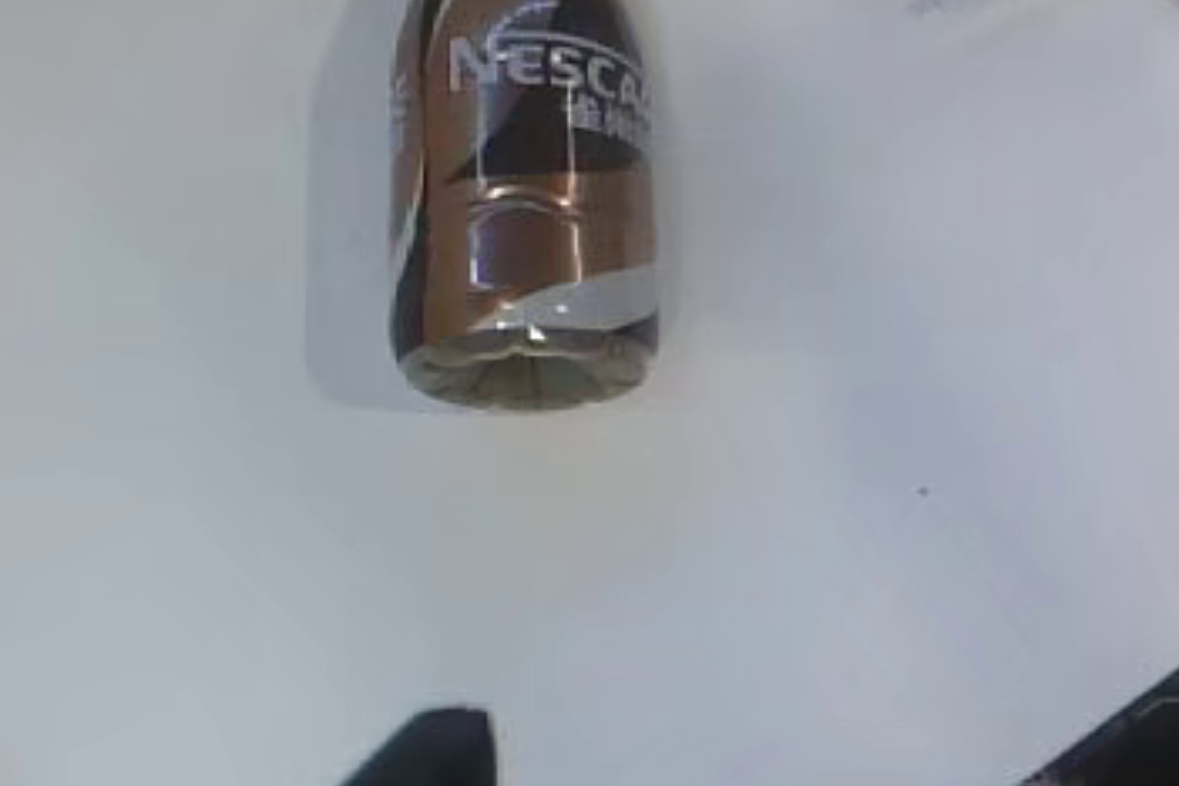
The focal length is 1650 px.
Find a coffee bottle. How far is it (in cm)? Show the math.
Pixel: (522, 109)
Opposite edges: (398, 55), (639, 55)
Apparent span = 639 − 398 = 241 px
Physical span ≈ 5.2 cm
Distance = focal length × physical span ÷ apparent span = 1650 × 5.2 ÷ 241 = 35.6 cm
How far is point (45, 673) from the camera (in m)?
0.359
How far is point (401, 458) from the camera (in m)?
0.383
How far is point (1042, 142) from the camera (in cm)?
42.9
